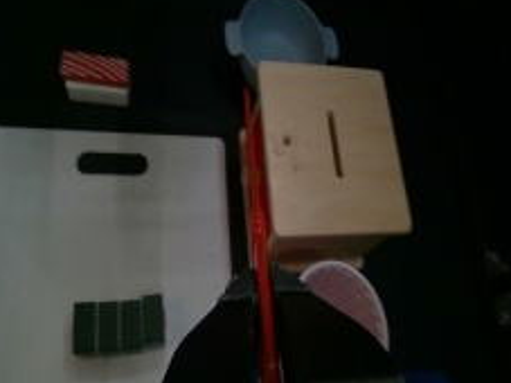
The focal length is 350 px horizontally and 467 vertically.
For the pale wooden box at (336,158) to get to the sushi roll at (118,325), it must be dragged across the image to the left.
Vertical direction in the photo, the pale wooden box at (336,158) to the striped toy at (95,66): up.
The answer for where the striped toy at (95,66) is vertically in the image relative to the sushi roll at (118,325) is up.
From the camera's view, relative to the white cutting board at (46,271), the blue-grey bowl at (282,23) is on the right.
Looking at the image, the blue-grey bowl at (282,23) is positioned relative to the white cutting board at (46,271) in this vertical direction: up.
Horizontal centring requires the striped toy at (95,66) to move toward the right.
